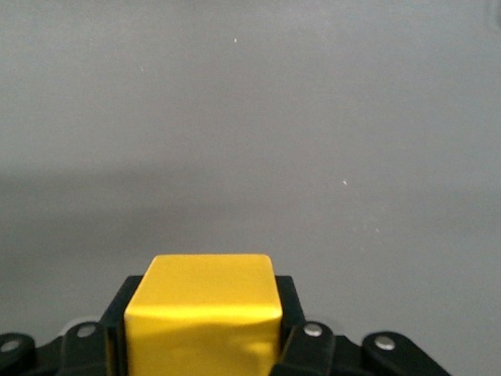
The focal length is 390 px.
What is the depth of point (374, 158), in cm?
51.5
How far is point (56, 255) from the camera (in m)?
0.557
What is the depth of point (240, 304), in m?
0.127
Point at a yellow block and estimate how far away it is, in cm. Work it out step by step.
Location: (202, 318)
Edges: (124, 329), (280, 329)
Size in the image = 280 - 124 = 156 px
Real size ≈ 5.0 cm
Distance = focal length · real size / size in the image = 390 · 5.0 / 156 = 12.5 cm
